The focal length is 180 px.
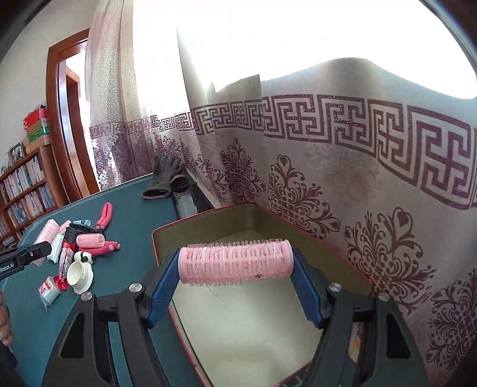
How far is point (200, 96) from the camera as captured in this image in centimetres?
25.8

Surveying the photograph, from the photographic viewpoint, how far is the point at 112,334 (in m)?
0.158

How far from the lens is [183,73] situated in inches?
9.54

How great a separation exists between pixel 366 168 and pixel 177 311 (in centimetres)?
26.4

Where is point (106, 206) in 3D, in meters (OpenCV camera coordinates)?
(-0.370, 0.009, 0.431)

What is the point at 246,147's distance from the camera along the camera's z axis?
30.6 cm

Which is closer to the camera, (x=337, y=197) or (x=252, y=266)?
(x=252, y=266)

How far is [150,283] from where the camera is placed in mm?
77

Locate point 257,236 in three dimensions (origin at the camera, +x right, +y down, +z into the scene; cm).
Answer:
(4.0, 5.8, 31.4)

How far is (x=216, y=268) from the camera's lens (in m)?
0.103

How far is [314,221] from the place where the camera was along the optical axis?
0.214 m

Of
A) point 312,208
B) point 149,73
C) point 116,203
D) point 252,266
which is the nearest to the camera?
point 252,266

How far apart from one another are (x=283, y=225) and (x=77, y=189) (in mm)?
1771

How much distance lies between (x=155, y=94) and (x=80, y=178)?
137.4cm

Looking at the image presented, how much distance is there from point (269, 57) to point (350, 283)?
0.915 ft

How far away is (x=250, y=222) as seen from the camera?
12.98 inches

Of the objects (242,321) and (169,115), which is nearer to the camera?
(242,321)

